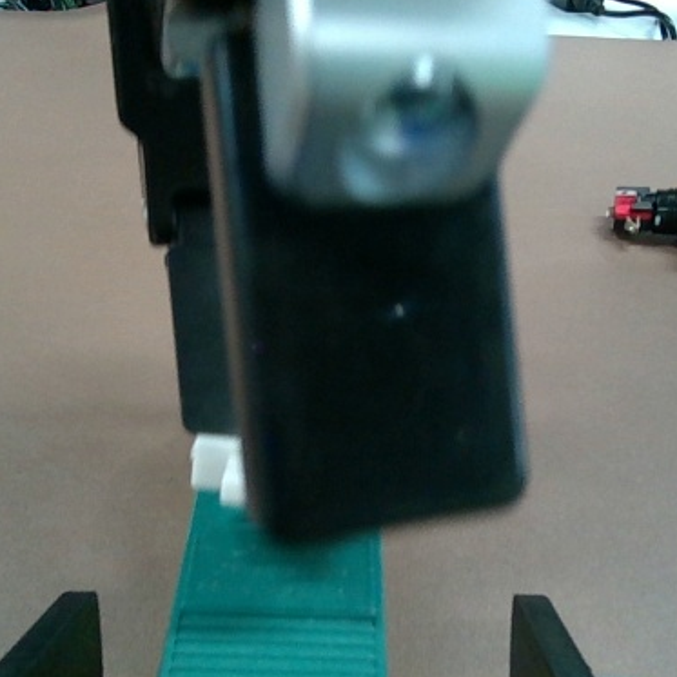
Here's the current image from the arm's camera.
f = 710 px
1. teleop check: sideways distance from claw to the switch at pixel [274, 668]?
left: 4 mm
